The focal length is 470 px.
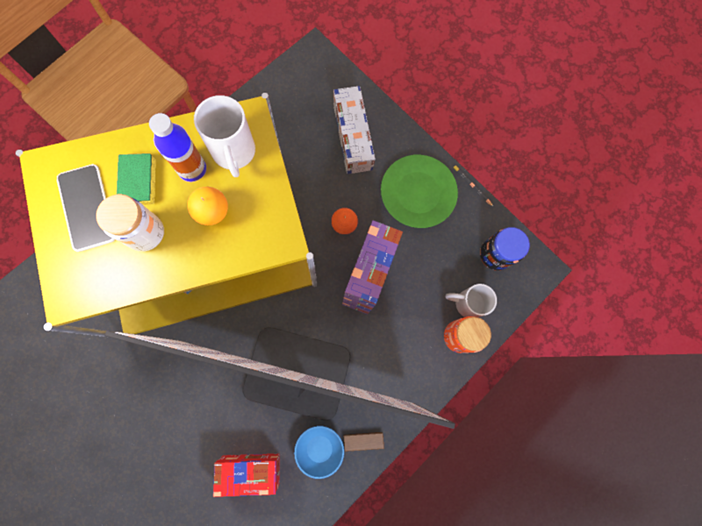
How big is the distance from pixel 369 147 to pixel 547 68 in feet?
5.312

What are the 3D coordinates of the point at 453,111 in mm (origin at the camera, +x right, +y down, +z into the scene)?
(483, -715, 2222)

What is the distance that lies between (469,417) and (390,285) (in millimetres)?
1018

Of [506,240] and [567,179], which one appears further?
[567,179]

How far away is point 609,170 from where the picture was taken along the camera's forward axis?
2.197 metres

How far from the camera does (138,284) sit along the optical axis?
0.798 m

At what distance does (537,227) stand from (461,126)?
1.921 ft

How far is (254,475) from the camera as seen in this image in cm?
95.9

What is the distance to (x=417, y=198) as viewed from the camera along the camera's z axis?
3.873 ft

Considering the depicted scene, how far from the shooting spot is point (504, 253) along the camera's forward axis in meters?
1.047

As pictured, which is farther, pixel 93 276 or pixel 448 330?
pixel 448 330

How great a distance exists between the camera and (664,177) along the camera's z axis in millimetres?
2203

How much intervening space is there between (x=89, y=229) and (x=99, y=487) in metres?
0.590

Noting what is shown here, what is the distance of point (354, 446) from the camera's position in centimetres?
104.0

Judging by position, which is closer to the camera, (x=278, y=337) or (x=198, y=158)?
(x=198, y=158)

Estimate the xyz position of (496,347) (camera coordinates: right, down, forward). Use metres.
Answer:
(0.345, 0.201, 1.117)

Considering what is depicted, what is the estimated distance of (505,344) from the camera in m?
2.008

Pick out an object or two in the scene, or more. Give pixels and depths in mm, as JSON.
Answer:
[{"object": "phone", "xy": [83, 206], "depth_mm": 813}, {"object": "box", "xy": [247, 474], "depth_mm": 959}, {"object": "plate", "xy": [419, 191], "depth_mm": 1184}, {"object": "mug", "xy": [222, 125], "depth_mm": 839}]
